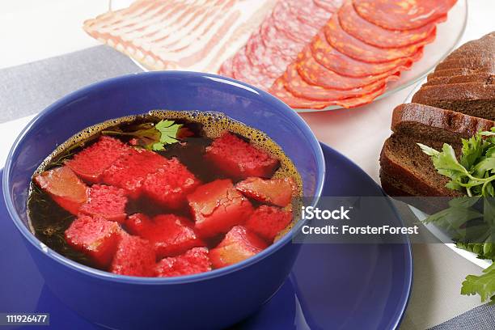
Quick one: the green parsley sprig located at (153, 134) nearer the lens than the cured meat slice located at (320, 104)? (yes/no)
yes
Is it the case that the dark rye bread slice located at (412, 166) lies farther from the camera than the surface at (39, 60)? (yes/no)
no
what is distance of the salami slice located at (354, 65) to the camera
70.0 centimeters
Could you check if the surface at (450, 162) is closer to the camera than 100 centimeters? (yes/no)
yes
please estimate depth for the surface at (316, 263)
53.4 centimeters
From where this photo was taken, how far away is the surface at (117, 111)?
55.5 centimeters
